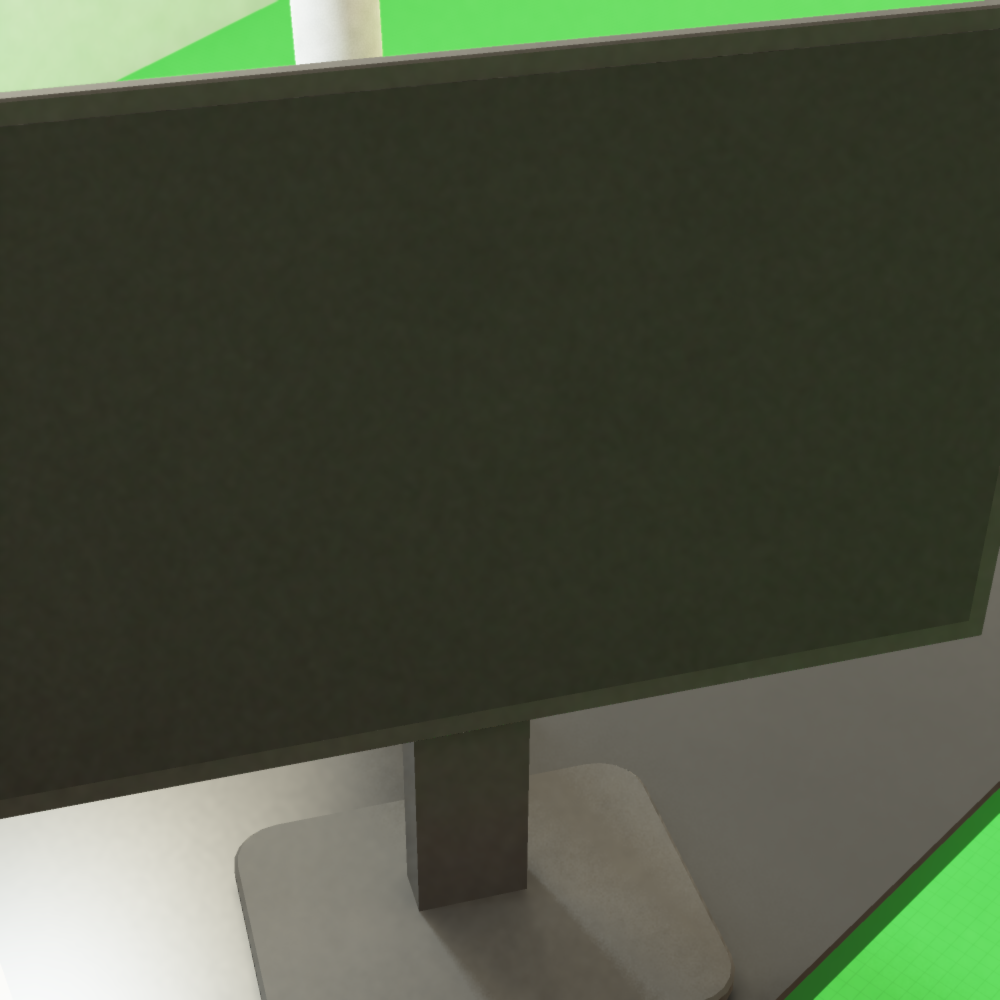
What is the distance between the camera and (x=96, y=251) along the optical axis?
60.1 cm

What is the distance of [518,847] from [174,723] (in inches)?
7.85

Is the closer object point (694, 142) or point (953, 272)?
point (694, 142)

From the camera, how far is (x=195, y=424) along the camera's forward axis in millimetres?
649

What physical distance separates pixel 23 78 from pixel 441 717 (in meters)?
3.658

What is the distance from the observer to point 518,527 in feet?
2.357

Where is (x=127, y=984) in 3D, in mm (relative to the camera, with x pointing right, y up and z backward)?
(-177, -230, -818)

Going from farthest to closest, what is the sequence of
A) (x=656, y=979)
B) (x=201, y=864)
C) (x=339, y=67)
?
(x=201, y=864) > (x=656, y=979) > (x=339, y=67)

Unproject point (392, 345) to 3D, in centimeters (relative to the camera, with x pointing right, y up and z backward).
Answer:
(-4.1, 5.9, -65.4)

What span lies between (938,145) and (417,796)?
36.9 cm

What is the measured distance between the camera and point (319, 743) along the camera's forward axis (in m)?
0.754

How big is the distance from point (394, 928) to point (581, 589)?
20.9cm

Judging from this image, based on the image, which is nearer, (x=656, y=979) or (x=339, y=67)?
(x=339, y=67)

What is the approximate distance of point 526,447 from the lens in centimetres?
69.7

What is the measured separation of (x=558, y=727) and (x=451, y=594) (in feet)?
0.863

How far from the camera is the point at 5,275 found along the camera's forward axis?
1.956ft

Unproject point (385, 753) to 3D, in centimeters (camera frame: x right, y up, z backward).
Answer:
(-6.3, -14.0, -95.2)

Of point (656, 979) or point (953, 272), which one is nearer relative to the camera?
point (953, 272)

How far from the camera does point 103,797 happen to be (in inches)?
28.99

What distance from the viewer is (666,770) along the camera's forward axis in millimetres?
942

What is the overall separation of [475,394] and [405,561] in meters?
0.081

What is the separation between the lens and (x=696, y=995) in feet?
2.631

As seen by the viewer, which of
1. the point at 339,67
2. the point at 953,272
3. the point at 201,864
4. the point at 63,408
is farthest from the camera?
the point at 201,864
